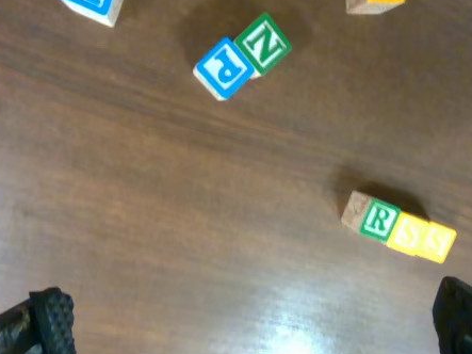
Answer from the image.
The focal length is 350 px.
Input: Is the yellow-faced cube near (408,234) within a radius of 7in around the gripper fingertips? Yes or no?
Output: no
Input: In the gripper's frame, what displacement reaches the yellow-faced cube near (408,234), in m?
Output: right 0.140m, down 0.093m and forward 0.170m
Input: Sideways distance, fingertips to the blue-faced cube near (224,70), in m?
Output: left 0.011m
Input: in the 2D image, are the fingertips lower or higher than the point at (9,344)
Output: higher
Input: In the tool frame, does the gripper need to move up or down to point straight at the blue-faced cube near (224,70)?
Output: up
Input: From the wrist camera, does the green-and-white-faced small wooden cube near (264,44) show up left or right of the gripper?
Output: right
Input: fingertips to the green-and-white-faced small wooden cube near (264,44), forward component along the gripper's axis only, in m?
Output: around 0.182m
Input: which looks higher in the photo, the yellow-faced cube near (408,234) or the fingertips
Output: the yellow-faced cube near (408,234)
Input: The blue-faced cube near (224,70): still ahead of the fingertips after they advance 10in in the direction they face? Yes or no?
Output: no
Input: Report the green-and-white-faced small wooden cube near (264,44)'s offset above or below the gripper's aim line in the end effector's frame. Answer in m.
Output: up 0.053m
